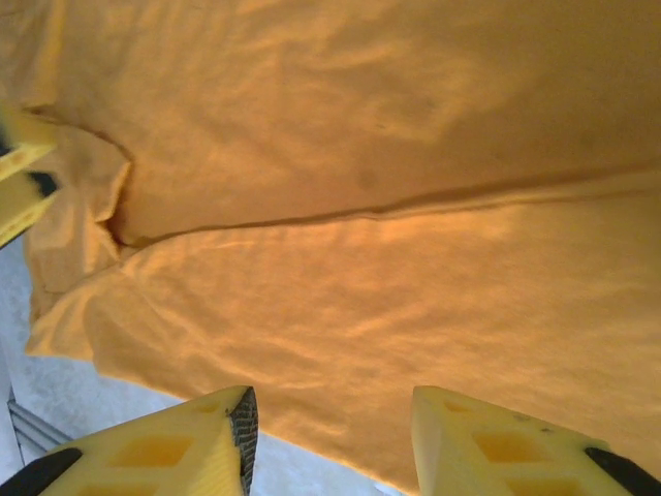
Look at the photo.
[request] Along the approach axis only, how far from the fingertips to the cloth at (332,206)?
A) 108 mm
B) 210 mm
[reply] A
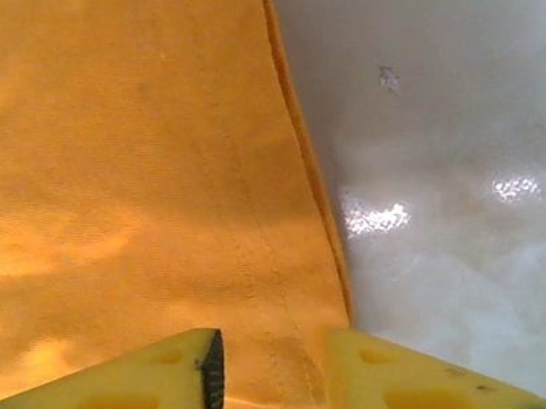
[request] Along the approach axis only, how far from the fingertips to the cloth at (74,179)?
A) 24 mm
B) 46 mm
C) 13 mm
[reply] B
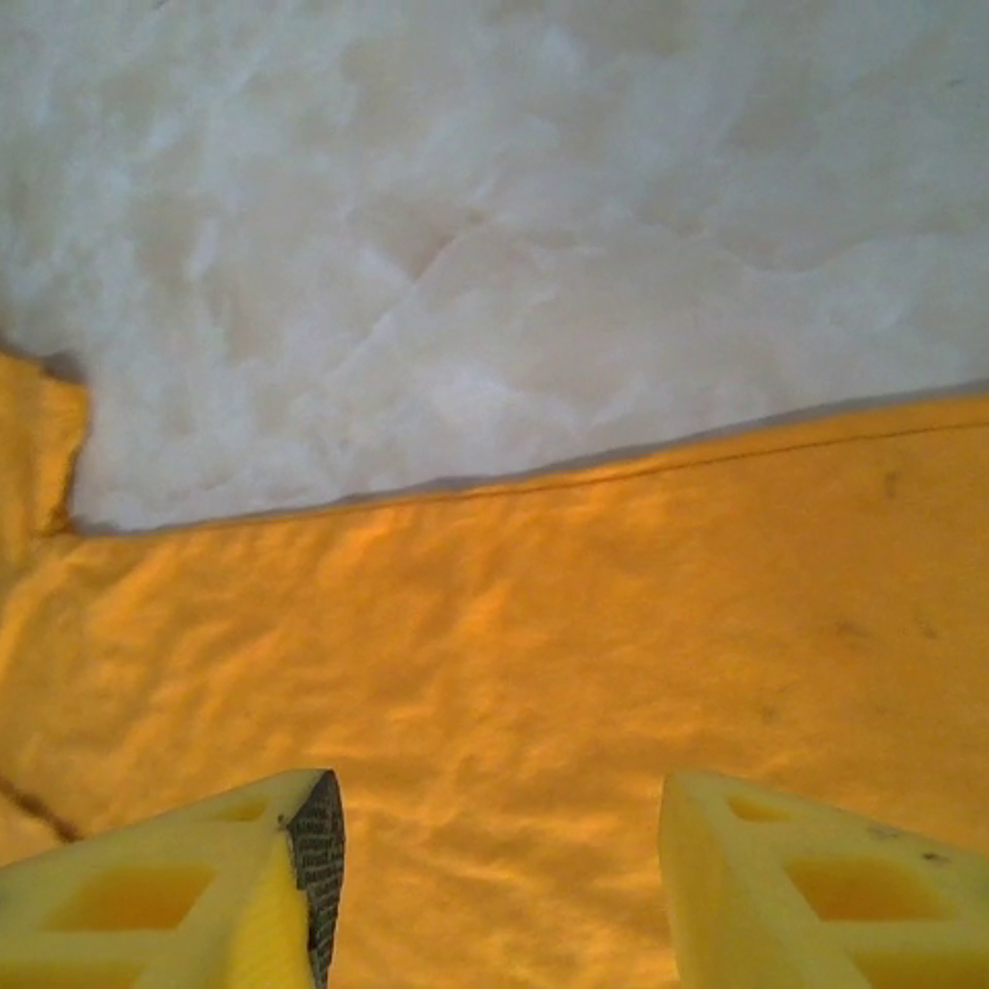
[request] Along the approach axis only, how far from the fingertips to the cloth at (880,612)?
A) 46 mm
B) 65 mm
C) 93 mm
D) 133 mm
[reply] C
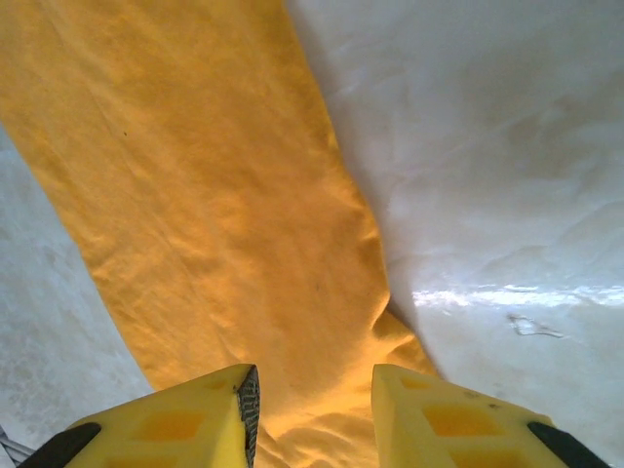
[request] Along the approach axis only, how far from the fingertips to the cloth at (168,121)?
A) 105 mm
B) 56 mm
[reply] A
